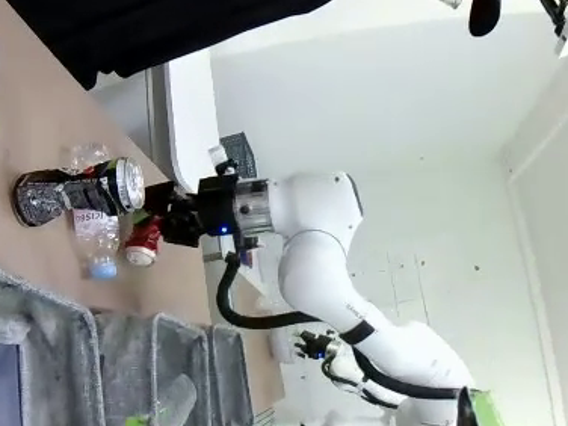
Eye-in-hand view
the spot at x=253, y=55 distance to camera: 267cm
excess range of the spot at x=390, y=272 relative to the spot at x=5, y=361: 340cm
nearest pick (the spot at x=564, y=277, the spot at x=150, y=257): the spot at x=150, y=257
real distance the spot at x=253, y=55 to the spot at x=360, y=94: 70cm
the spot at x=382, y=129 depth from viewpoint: 343cm
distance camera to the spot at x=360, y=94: 304cm
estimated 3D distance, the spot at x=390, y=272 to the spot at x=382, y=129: 105cm
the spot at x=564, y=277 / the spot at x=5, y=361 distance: 334cm
